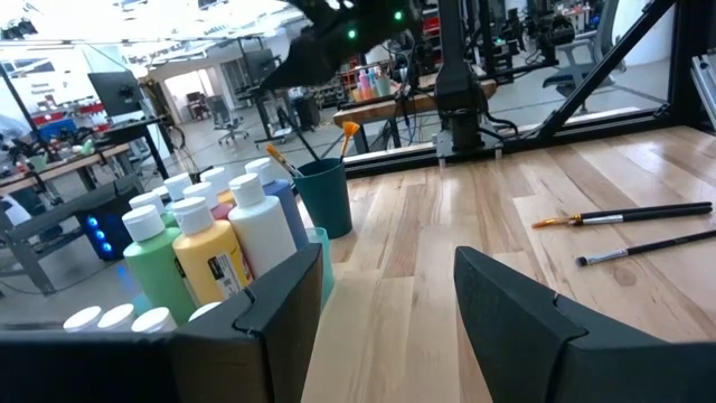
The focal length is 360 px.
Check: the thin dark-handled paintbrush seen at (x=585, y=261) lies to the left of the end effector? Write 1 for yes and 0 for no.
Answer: 0
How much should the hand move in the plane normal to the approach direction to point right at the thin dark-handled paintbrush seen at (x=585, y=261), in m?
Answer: The sideways and vertical offset from the gripper's axis to the thin dark-handled paintbrush seen at (x=585, y=261) is 0.192 m to the right and 0.103 m down.
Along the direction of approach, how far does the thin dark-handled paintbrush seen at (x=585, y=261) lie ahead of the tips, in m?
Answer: Projected onto the approach axis, the distance from the fingertips to the thin dark-handled paintbrush seen at (x=585, y=261) comes to 0.191 m.
